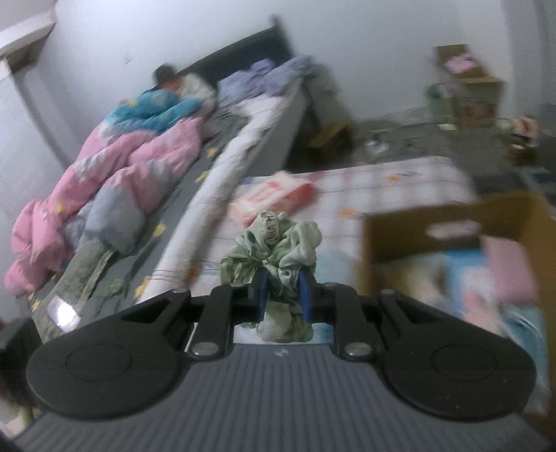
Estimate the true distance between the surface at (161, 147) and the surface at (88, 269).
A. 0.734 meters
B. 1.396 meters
A.
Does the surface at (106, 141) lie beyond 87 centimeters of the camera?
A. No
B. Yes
B.
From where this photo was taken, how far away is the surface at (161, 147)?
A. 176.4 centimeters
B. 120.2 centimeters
B.
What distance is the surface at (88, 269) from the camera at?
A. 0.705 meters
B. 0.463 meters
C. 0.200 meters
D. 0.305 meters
A.
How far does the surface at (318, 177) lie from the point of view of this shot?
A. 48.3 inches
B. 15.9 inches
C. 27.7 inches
C.
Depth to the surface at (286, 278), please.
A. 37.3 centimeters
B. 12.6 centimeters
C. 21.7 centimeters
B.
